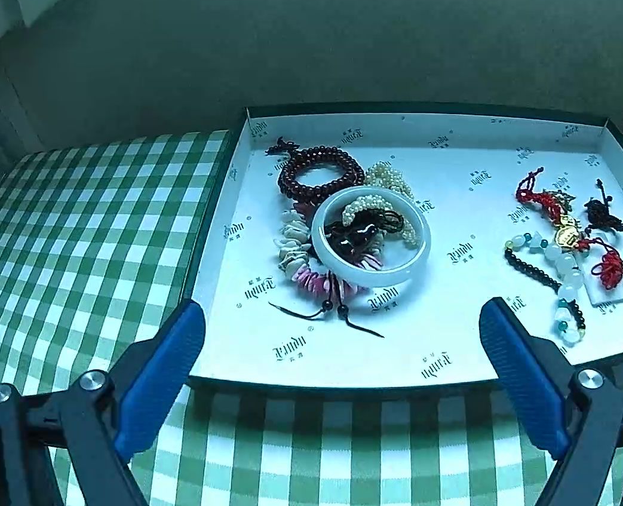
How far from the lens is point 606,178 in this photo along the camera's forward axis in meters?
0.241

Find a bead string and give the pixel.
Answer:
(562, 291)

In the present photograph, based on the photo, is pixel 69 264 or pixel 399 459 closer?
pixel 399 459

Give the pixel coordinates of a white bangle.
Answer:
[371,276]

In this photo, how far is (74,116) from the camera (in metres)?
0.492

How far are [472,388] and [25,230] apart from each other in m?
0.369

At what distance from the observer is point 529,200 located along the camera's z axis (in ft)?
0.757

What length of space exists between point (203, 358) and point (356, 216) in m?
0.119

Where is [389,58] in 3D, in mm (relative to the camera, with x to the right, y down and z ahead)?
(94, -236, 399)

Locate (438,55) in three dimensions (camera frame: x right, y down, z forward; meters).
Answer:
(0.154, -0.240, 0.386)

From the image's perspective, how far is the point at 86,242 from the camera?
0.833 feet

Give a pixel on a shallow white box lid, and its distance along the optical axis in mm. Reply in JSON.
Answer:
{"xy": [440, 360], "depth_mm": 182}

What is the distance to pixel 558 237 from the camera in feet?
0.689

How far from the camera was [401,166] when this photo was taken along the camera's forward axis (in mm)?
267

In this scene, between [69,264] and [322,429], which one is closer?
[322,429]

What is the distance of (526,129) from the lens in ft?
0.856

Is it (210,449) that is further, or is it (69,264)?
(69,264)

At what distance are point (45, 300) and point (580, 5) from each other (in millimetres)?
633

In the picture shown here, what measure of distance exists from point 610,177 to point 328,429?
30.3 cm

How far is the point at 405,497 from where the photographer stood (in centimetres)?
14.4
